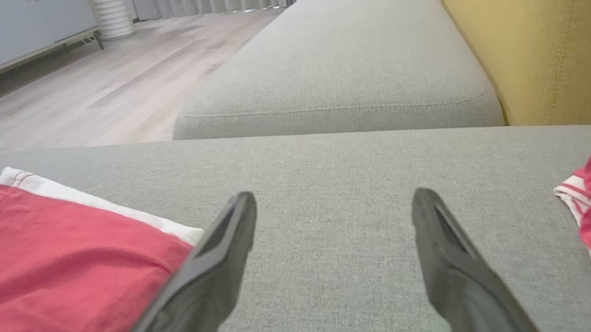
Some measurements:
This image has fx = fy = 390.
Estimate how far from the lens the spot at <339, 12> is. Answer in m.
~1.082 meters
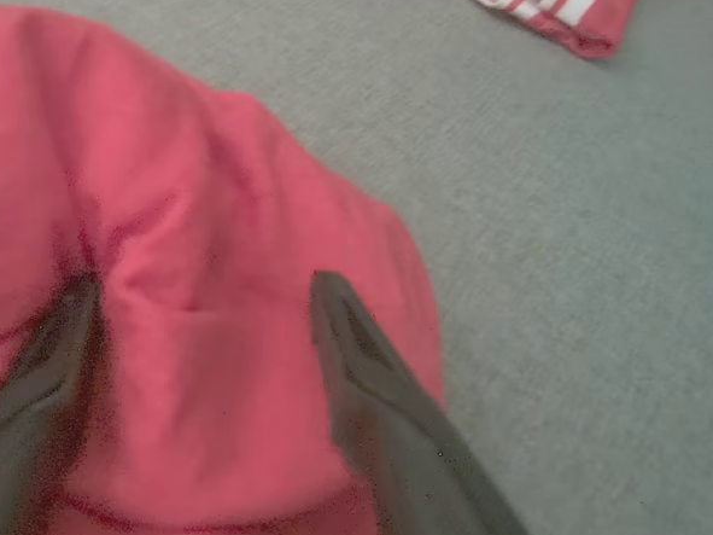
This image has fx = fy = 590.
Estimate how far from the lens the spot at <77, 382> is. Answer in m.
~0.075 meters
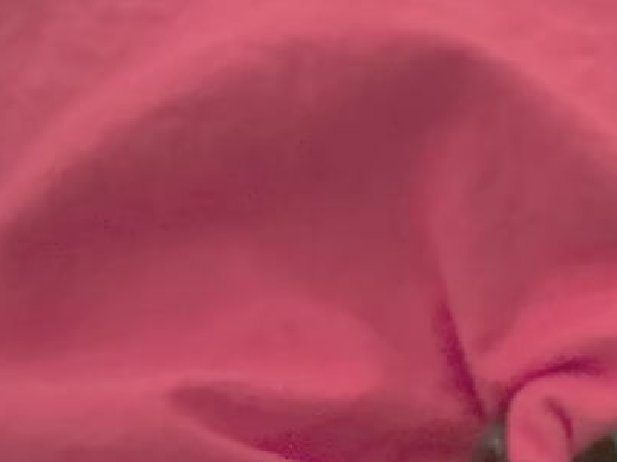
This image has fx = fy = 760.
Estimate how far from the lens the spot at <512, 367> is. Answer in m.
~0.090 meters
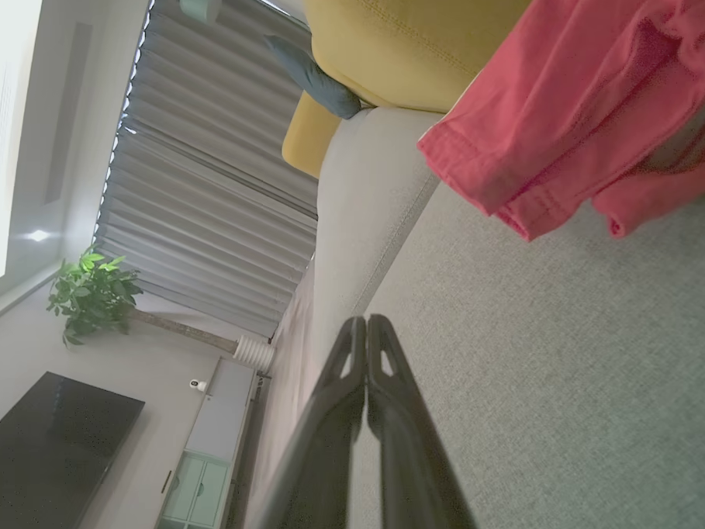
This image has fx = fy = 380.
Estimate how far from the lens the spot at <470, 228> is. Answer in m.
~0.302 meters
